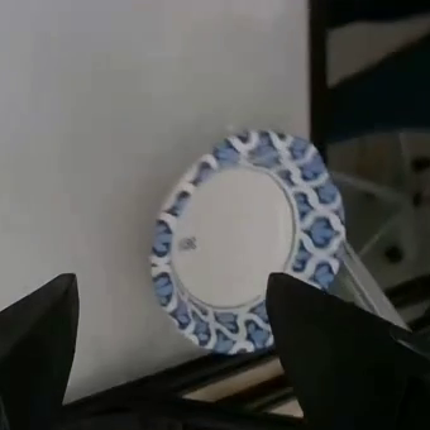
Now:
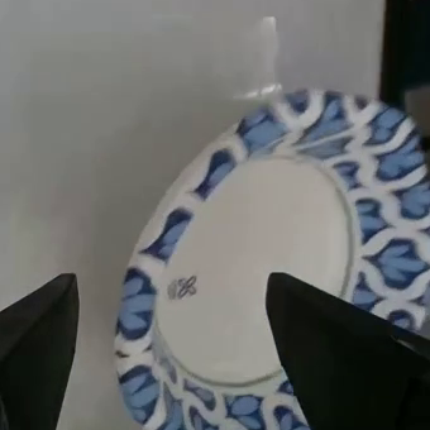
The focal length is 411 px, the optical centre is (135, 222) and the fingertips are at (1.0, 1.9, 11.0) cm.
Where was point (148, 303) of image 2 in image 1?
[169, 240]
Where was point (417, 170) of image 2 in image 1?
[323, 174]
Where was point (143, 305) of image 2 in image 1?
[166, 239]
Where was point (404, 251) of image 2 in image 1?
[323, 224]
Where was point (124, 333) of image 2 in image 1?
[156, 253]
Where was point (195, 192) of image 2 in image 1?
[191, 183]
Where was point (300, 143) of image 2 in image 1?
[251, 159]
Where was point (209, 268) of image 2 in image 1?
[205, 232]
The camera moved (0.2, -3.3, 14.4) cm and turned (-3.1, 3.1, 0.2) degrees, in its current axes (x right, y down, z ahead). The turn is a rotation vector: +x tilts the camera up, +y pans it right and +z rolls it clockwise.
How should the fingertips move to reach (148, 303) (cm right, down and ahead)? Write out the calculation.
In image 1: (169, 240)
Lens distortion: small
Without the rotation = (169, 240) rotated by (3.1, -3.1, -0.2) degrees = (147, 218)
Disparity in y = 218 − 303 = -85 px
Pixels from centre = 218 − 222 = -4 px
Depth = (focal length × move down − pixels from centre × move ahead) ÷ disparity = (411 × (-3.3) − (-4) × 14.4) ÷ (-85) = (-1356.3 − (-57.6)) ÷ (-85) = -1298.7 ÷ (-85) = 15.3 cm
Right of the camera = (x − centre x) × depth ÷ focal length = (148 − 135) × 15.3 ÷ 411 = 0.5 cm
Down from the camera = (y − centre y) × depth ÷ focal length = (303 − 222) × 15.3 ÷ 411 = 3.0 cm
From the fingertips = (right, down, depth) − fingertips = (0.5, 3.0, 15.3) − (1.0, 1.9, 11.0) = (-0.5, 1.1, 4.3) cm
Between the fingers? no
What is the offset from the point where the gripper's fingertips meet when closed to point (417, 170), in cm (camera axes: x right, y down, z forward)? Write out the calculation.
In image 1: (323, 174)
Lens distortion: small
Without the rotation = (323, 174) rotated by (3.1, -3.1, -0.2) degrees = (298, 152)
Disparity in x = 298 − 417 = -119 px
Pixels from centre = 298 − 135 = 163 px
Depth = (focal length × move right − pixels from centre × move ahead) ÷ disparity = (411 × 0.2 − 163 × 14.4) ÷ (-119) = (82.2 − 2347.2) ÷ (-119) = -2265 ÷ (-119) = 19.0 cm
Right of the camera ≈ 13.2 cm
Down from the camera ≈ -2.5 cm
From the fingertips = (right, down, depth) − fingertips = (13.2, -2.5, 19.0) − (1.0, 1.9, 11.0) = (12.2, -4.4, 8.0) cm
Between the fingers? no
